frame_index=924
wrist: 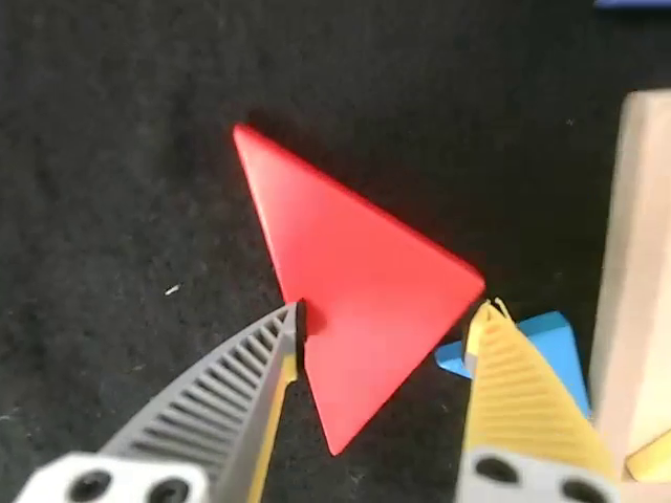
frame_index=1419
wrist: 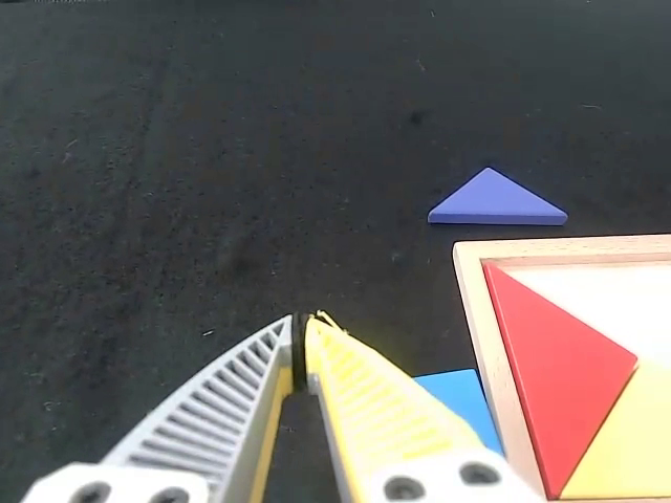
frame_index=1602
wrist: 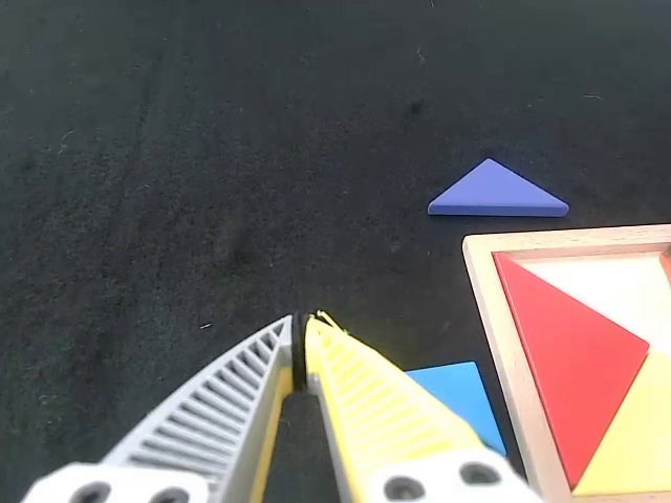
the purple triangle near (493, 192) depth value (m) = 0.23
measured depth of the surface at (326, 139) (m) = 0.26
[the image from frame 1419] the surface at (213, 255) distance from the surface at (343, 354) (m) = 0.12
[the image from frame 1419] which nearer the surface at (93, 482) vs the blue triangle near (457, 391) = surface at (93, 482)
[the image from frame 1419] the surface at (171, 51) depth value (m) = 0.32
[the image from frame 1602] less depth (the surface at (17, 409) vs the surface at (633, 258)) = surface at (17, 409)
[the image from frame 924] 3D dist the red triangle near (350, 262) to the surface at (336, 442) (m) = 0.05
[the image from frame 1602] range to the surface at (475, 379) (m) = 0.17
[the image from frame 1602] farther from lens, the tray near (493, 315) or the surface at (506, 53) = surface at (506, 53)
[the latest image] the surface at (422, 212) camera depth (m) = 0.23
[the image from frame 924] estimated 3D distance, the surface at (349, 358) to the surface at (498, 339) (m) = 0.04
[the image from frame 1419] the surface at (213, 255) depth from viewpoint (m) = 0.22
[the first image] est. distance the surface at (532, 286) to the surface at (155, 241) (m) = 0.09
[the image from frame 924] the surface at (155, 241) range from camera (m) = 0.11
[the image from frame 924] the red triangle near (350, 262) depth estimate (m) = 0.11
